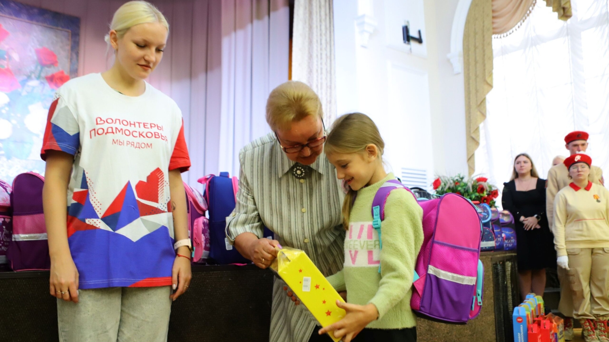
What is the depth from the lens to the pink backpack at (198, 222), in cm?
197.9
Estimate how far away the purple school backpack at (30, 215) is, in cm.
153.4
